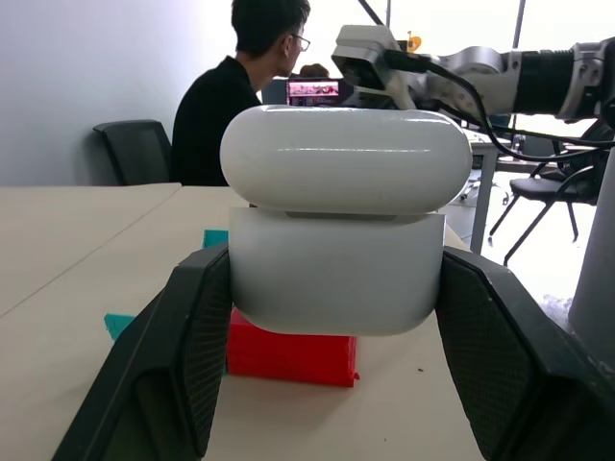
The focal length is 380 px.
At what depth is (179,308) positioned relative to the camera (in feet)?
0.221

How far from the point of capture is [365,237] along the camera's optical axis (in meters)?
0.083

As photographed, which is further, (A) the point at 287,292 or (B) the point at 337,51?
(B) the point at 337,51

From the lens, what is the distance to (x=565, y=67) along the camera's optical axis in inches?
12.68

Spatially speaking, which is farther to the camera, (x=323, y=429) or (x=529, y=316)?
(x=323, y=429)

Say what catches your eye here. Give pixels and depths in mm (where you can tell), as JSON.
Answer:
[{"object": "case", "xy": [336, 220], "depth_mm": 84}, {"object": "seated person", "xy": [240, 97]}]

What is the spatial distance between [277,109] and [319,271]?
37 millimetres

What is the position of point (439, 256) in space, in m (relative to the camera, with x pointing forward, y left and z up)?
(0.088, -0.031, -0.006)

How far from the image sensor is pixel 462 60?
33.8cm

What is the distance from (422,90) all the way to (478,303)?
0.330m

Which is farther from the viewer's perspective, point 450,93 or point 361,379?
point 450,93

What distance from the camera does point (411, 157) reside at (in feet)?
0.251

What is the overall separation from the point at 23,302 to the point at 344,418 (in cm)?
33.0

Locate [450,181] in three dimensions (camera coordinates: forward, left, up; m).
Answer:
(0.078, -0.030, 0.011)

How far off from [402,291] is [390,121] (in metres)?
0.037

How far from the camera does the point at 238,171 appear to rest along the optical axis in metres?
0.080

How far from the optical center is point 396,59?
314 mm

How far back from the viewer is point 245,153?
79 mm
